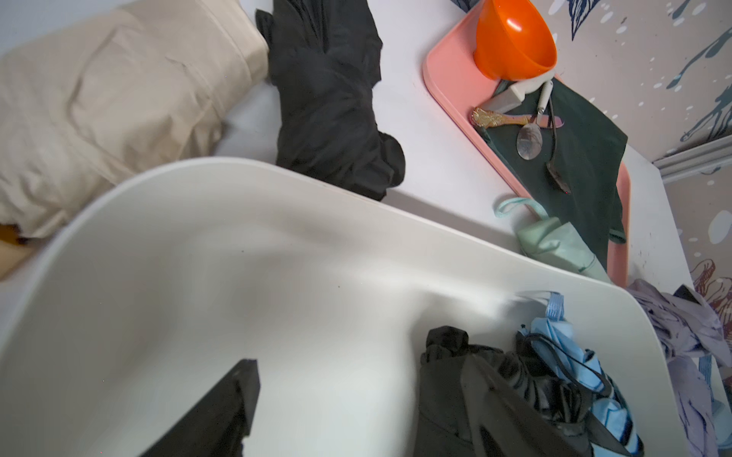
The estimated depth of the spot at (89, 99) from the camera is 11.0 cm.
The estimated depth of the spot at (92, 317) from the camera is 8.9 cm.
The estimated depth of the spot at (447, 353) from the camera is 16.4 cm.
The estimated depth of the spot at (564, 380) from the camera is 17.8 cm.
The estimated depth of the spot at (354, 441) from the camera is 15.9 cm.
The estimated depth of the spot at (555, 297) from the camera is 21.6 cm.
